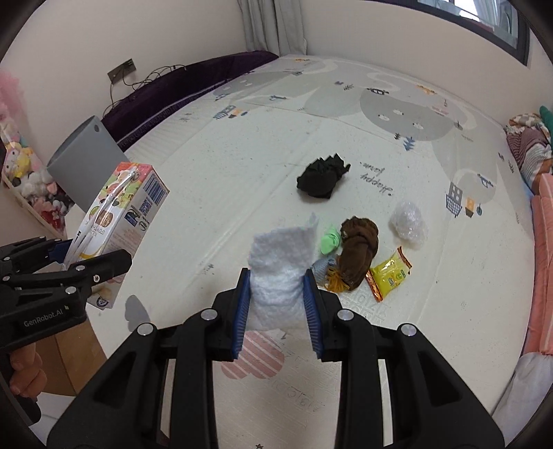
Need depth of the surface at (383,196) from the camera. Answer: approx. 16.8 in
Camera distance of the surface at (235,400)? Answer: approx. 10.1 in
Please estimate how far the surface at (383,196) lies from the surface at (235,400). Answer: approx. 19.7 in
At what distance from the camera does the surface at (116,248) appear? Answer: approx. 4.8 in
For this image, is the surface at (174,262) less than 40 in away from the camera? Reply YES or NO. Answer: YES
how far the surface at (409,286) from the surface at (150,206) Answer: approx. 15.9 in
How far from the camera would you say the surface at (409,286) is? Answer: approx. 12.5 in
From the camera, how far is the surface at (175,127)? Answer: approx. 30.0 in
